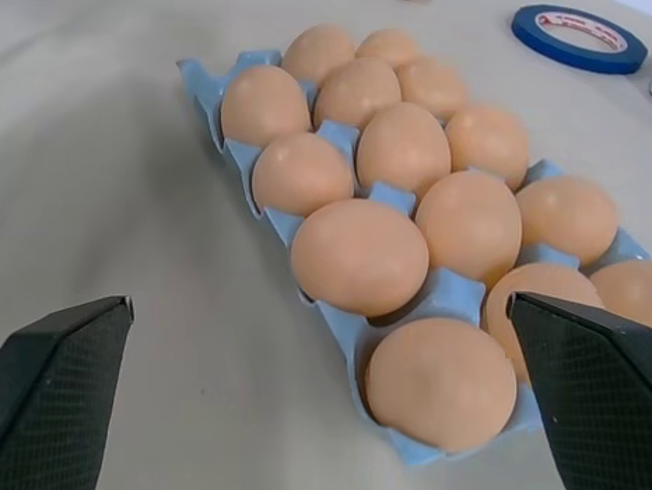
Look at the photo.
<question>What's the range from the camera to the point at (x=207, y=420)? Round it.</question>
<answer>About 17 cm</answer>
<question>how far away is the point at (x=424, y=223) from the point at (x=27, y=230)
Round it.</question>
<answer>About 16 cm</answer>
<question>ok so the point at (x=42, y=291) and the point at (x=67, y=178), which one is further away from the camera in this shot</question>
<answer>The point at (x=67, y=178)</answer>
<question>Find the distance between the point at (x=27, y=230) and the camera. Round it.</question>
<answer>About 22 cm</answer>
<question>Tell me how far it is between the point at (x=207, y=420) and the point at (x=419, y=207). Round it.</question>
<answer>About 11 cm</answer>
